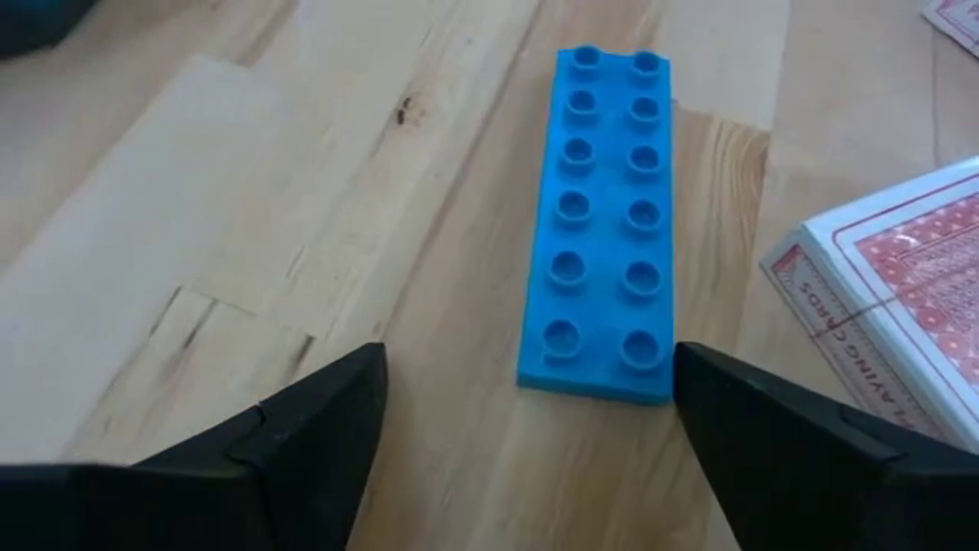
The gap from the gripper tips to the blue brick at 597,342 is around 14 millimetres.
